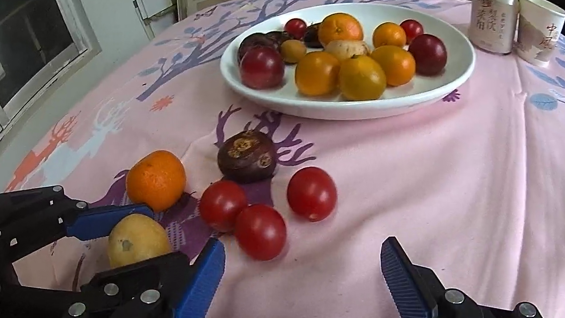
The cherry tomato near (261, 230) has a width of three centimetres.
The straight-line distance between the orange fruit near (157, 179) and the cherry tomato near (261, 230) is eight centimetres.
Between the white plate and the orange fruit near (157, 179), the more distant from the lens is the white plate.
